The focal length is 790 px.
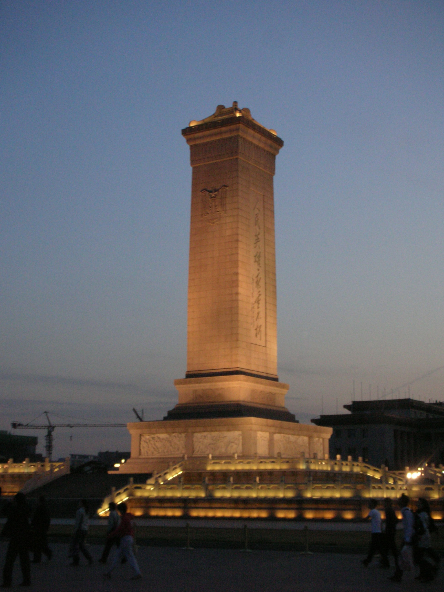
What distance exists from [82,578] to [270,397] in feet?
96.6

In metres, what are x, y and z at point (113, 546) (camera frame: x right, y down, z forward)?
(-2.84, 6.54, 20.55)

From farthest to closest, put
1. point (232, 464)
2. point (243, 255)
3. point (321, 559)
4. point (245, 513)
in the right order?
point (243, 255)
point (232, 464)
point (245, 513)
point (321, 559)

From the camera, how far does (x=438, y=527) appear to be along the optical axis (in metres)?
24.8

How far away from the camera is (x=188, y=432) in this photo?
41.2 meters

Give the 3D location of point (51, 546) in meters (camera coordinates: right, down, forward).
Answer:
(-4.58, 6.75, 21.16)

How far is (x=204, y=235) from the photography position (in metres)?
44.9

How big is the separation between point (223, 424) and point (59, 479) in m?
8.64

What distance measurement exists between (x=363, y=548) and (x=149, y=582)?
6803mm

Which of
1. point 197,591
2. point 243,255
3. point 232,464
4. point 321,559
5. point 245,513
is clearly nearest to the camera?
point 197,591

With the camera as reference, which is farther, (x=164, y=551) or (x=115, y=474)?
(x=115, y=474)

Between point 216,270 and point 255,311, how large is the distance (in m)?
3.23

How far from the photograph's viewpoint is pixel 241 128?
45188mm

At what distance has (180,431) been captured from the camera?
41438 millimetres

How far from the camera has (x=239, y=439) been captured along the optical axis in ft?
131

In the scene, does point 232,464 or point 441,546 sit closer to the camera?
point 441,546

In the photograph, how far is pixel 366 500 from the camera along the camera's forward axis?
28.0 metres

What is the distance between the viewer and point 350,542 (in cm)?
2080

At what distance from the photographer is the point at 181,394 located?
43.8 meters

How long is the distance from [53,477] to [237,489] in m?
12.4

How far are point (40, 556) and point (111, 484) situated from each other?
19.7m

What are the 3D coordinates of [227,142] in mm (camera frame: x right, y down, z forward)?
(311, -8916, 45562)
